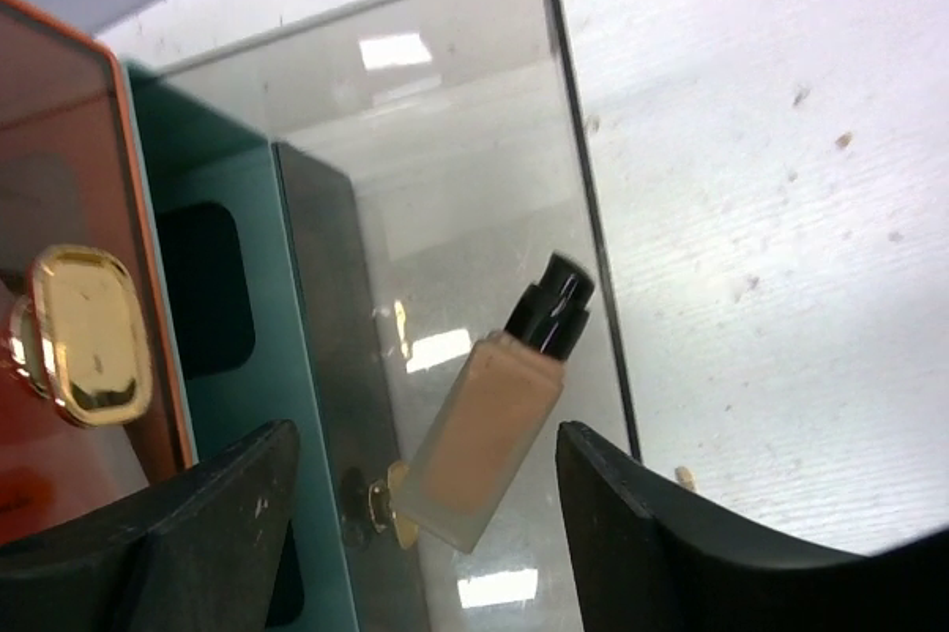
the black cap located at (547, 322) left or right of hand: right
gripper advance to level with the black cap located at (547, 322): 2 inches
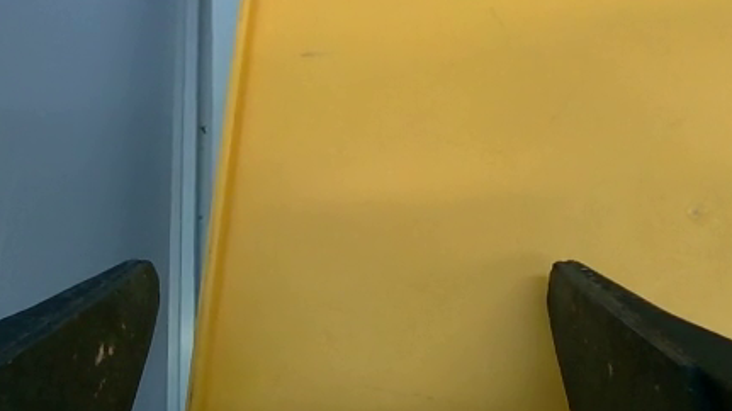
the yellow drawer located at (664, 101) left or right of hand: right
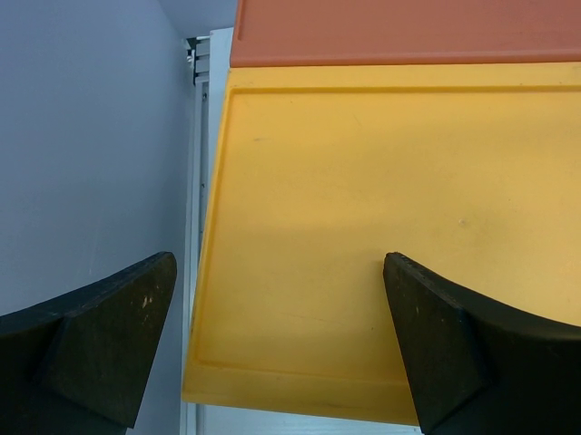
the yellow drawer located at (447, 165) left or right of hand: right
